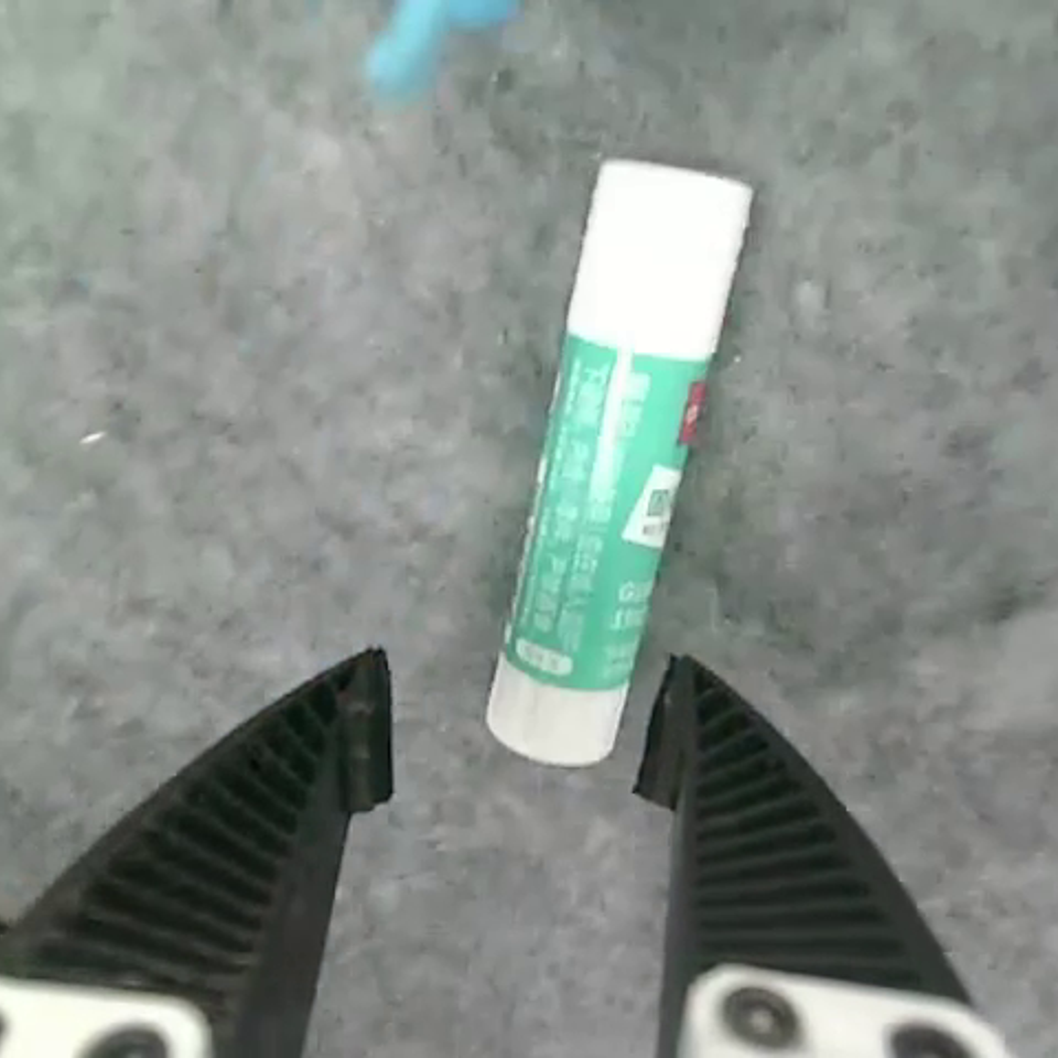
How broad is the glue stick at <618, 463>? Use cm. 2.0 centimeters
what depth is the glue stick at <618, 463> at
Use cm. 13.6 centimeters
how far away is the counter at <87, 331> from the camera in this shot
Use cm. 14.1 centimeters
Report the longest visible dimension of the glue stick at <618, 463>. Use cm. 8.8 centimeters
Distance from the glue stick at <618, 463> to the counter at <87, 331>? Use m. 0.077 meters
